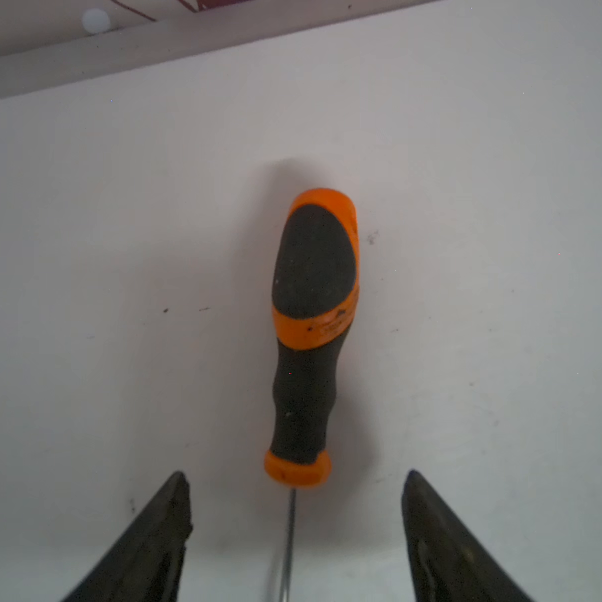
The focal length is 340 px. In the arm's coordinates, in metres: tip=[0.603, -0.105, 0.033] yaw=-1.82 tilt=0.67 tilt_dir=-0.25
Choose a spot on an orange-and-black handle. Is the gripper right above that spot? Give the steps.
Orange-and-black handle: pixel (309, 334)
Going straight down, the gripper lands at: (290, 489)
Error right in the picture ≈ 0.005 m
Error up in the picture ≈ 0.040 m
Picture right, in the arm's axes = (cos(yaw), sin(yaw)) = (cos(-1.82), sin(-1.82)) = (-0.247, -0.969)
Picture up, in the arm's axes = (-sin(yaw), cos(yaw)) = (0.969, -0.247)
Move = error right · picture right + error up · picture up = 0.005 · (-0.247, -0.969) + 0.040 · (0.969, -0.247) = (0.038, -0.015) m
Target = tip + move = (0.603, -0.105) + (0.038, -0.015) = (0.641, -0.120) m
Distance to move = √(0.038² + (-0.015)²) = 0.041 m
Lined up (within 0.02 m)? 0.041 ≥ 0.02, so no
